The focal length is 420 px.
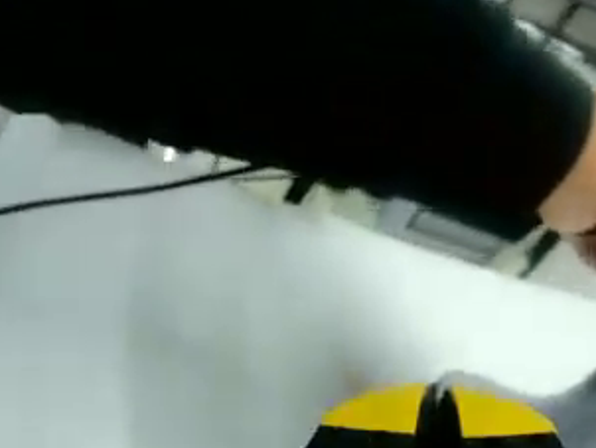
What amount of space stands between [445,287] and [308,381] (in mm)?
289

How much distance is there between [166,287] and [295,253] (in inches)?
5.90

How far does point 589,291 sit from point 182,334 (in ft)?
8.970

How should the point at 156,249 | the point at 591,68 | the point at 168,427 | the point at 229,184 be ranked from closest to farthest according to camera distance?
the point at 168,427 < the point at 156,249 < the point at 229,184 < the point at 591,68

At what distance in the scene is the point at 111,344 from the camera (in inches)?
9.57

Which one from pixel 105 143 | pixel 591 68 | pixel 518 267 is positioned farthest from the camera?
pixel 591 68

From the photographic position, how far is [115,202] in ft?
1.109

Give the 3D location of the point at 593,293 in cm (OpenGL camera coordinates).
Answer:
(183.8, -48.3, -216.8)

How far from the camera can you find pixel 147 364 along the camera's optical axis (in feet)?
0.809

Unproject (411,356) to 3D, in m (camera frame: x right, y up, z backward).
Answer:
(0.103, -0.129, -0.379)

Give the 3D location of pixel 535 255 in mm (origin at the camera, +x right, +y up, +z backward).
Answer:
(1598, -237, -2520)

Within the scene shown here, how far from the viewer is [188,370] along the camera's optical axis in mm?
260

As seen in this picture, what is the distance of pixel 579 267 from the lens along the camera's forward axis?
89.56 inches

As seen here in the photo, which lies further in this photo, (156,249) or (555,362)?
(555,362)

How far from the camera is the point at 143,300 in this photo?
0.282m

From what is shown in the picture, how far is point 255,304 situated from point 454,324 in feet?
0.828

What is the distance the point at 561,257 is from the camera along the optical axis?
239.1 cm

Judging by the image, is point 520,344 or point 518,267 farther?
point 518,267

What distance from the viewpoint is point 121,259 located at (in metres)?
0.299

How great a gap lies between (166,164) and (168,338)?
0.661 feet

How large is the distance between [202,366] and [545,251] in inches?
111.25

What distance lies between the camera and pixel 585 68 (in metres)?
3.227
